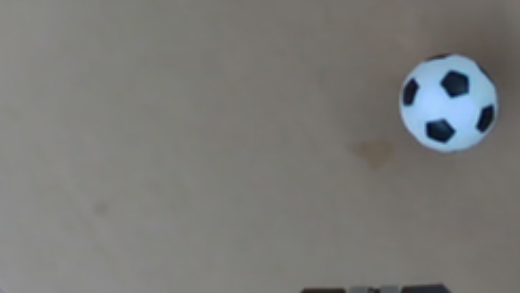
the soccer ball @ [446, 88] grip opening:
3 cm
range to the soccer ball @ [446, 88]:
34 cm
